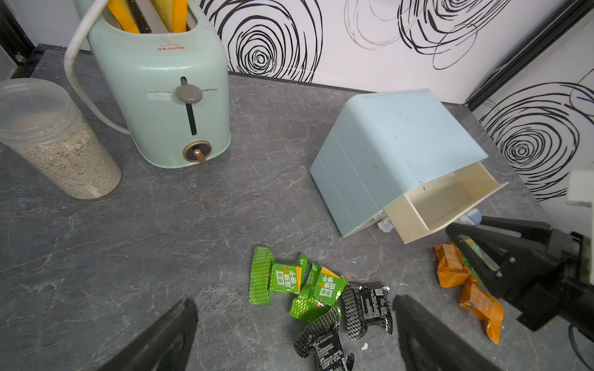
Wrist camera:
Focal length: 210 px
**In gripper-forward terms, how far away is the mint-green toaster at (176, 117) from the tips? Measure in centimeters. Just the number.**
19.0

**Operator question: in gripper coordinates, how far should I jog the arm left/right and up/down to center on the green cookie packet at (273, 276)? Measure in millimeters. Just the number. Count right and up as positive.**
(-29, -135)

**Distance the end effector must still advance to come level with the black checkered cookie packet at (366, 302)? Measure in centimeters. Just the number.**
13.1

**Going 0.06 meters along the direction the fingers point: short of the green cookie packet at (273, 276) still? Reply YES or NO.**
YES.

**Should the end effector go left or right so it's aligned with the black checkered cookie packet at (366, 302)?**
right

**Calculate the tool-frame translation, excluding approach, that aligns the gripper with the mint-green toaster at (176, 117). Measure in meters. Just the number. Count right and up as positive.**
(-0.139, 0.046)

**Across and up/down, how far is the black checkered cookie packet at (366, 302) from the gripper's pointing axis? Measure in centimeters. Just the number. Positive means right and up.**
(10.1, -18.1)

